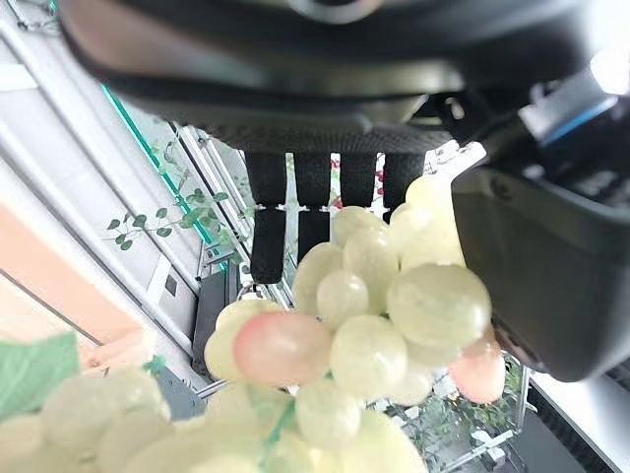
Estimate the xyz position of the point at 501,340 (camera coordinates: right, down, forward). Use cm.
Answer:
(5.0, 2.7, 8.8)

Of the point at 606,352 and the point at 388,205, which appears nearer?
the point at 606,352

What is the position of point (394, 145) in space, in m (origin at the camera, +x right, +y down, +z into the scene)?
(0.017, -0.027, 0.082)

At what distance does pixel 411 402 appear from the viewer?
3.45 inches

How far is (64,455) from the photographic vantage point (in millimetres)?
88

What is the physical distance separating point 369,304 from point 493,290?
3.3cm

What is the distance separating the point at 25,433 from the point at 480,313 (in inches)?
5.69

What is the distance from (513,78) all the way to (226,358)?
0.091 m

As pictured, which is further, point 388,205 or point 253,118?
point 388,205

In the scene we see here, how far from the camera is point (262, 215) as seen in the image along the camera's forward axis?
4.88 inches

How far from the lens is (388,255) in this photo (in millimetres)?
90

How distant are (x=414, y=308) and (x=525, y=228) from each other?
0.030m

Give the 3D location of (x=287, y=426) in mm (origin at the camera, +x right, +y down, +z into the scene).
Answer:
(-11, 47, 79)

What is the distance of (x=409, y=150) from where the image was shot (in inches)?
3.40

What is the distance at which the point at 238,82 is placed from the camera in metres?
0.052

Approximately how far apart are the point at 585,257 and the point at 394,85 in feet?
0.169

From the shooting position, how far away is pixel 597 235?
6.0 cm

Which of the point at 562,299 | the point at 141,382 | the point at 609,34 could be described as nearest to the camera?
the point at 609,34

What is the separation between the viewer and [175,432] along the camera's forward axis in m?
0.084

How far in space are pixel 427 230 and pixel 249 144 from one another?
0.057 m

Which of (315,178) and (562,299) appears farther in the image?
(315,178)

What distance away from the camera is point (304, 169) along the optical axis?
0.375 ft

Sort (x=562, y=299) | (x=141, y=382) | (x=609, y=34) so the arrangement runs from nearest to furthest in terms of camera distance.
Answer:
(x=609, y=34)
(x=562, y=299)
(x=141, y=382)
